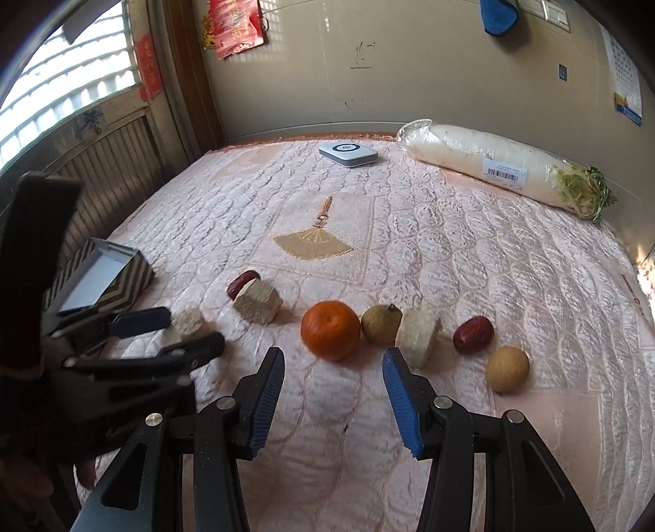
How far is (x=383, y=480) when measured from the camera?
0.098m

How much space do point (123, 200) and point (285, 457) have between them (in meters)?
0.664

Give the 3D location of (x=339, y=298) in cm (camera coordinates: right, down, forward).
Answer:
(0.7, 0.6, 17.7)

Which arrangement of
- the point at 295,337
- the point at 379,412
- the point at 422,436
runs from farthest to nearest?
the point at 295,337 > the point at 379,412 > the point at 422,436

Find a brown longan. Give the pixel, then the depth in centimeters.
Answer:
[380, 323], 13.9 centimeters

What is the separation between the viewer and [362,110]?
0.536 meters

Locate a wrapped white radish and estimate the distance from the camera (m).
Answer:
[499, 171], 0.235 m

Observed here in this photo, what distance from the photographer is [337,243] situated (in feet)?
0.715

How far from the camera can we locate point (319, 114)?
1.874ft

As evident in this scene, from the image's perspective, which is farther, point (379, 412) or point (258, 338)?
point (258, 338)

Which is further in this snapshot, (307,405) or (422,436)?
(307,405)

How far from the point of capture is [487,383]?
4.72 inches

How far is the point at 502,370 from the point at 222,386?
16.5cm

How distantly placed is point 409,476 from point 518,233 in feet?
0.782

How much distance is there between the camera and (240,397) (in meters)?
0.079

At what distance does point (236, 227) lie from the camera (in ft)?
0.845

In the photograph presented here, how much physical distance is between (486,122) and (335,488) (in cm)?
75.9

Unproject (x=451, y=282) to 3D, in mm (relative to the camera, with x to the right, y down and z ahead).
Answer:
(92, -7, 174)

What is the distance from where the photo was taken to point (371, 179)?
295 millimetres

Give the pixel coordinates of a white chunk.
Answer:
[418, 337]
